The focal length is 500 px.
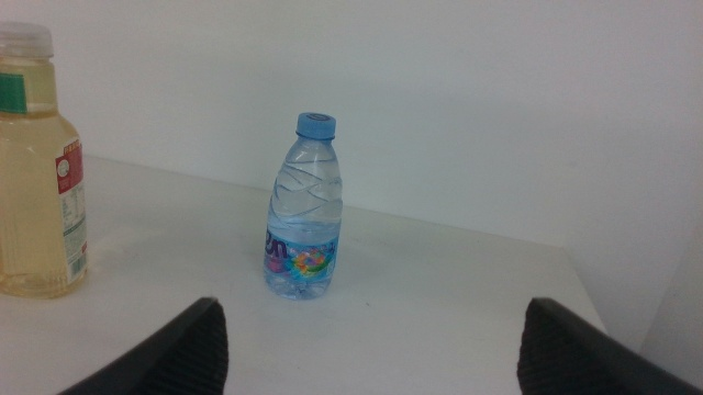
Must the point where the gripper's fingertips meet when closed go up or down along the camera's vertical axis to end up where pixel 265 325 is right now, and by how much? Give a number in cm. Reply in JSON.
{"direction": "down", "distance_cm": 7.6}

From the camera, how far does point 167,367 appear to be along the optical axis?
85 mm

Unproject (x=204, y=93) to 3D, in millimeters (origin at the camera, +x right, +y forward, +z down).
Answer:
(-191, 651, -136)

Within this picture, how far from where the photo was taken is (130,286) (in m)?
0.438

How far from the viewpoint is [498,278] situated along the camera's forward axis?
568mm

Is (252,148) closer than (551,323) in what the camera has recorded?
No

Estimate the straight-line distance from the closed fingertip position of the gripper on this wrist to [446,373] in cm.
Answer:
31.2

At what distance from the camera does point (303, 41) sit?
0.608 metres

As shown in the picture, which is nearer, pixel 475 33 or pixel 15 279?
pixel 15 279

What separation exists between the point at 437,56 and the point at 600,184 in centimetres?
26.3

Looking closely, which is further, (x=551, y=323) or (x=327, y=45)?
(x=327, y=45)

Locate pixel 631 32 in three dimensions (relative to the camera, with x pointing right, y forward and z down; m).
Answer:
(0.314, 0.560, -0.186)

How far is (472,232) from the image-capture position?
0.677 meters

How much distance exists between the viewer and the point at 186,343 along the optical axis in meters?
0.092

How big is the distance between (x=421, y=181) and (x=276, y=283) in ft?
0.934

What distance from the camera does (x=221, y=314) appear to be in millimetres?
112

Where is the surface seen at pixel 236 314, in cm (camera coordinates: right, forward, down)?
(-9.8, 42.6, 10.0)

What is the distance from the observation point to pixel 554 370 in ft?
0.333

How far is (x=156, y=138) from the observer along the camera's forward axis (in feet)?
2.245

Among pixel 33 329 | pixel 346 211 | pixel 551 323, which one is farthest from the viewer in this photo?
pixel 346 211

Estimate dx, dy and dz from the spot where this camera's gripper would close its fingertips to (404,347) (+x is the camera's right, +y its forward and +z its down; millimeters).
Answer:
(39, 305, 96)

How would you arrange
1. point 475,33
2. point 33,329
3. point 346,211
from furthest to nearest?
point 346,211 → point 475,33 → point 33,329

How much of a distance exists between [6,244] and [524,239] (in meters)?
0.579

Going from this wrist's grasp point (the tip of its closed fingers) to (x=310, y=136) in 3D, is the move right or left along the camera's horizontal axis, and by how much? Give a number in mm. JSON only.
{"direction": "left", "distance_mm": 40}

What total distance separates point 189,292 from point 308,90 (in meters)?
0.303

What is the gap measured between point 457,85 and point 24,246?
0.474m
